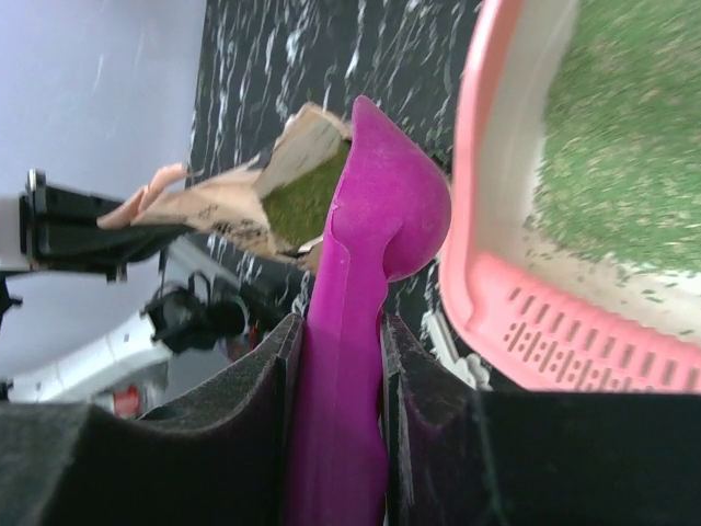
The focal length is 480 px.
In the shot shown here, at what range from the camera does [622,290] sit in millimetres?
368

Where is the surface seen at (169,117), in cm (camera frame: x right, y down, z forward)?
(-32.9, -26.4, 87.6)

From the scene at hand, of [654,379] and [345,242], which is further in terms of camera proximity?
[654,379]

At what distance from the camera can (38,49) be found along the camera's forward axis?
71.3 cm

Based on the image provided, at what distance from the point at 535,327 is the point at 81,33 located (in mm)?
787

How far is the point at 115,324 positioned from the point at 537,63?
0.902 m

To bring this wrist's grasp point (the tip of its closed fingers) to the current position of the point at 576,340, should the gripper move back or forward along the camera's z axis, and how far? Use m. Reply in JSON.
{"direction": "forward", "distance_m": 0.166}

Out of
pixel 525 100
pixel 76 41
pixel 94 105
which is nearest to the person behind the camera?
pixel 525 100

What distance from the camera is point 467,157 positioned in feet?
1.054

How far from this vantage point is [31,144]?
752mm

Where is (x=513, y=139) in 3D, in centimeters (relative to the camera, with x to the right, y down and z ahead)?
(13.5, -10.2, 38.8)

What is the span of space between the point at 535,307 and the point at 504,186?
0.118 m

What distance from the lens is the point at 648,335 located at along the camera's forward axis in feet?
0.959

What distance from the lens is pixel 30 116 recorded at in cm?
73.7

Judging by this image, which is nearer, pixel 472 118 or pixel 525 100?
pixel 472 118

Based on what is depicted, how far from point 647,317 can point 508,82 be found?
0.210m

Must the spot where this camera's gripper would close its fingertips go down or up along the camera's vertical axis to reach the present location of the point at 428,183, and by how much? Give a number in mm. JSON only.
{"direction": "up", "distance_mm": 48}

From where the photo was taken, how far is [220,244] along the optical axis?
2.673ft

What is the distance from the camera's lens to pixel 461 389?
85 mm

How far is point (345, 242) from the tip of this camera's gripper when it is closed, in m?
0.026

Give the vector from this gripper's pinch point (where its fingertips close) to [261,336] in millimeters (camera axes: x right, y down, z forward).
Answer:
(-135, 95, 587)

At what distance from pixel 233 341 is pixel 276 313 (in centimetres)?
12.3

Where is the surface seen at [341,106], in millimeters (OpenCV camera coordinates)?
(-11, -191, 585)

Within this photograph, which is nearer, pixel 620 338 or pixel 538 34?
pixel 620 338

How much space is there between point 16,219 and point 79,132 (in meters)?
0.499

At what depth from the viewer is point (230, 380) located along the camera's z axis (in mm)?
91

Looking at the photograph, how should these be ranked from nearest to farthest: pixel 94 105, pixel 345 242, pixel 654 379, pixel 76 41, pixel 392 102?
pixel 345 242 < pixel 654 379 < pixel 392 102 < pixel 76 41 < pixel 94 105
